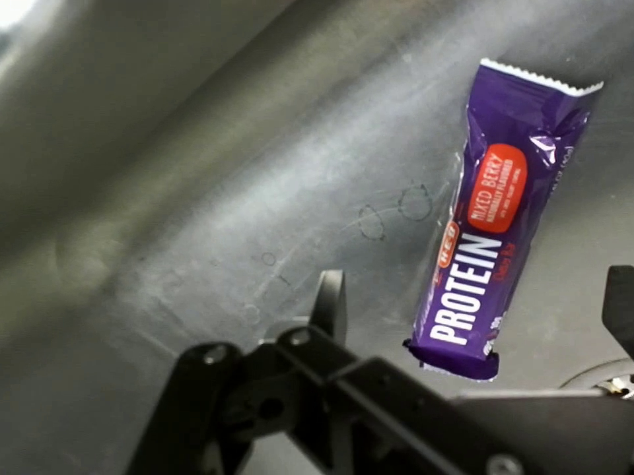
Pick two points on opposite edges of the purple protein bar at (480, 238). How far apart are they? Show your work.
True span ≈ 14.0 cm
Endpoints: (433, 369), (540, 75)
Span in the image = √((540 − 433)² + (369 − 75)²) = 313 px
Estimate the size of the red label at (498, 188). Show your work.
True span ≈ 3.6 cm
Endpoints: (486, 231), (511, 146)
Span in the image = √((511 − 486)² + (231 − 146)²) = 89 px
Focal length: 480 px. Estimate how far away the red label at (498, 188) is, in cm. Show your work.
Depth = focal length × true span / span in the image = 480 × 3.6 / 89 = 19.4 cm
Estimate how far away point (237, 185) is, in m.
0.223
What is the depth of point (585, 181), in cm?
20.8
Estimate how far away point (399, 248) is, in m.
0.230
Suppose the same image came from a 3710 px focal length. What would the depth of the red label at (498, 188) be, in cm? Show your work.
Depth = focal length × true span / span in the image = 3710 × 3.6 / 89 = 150.1 cm
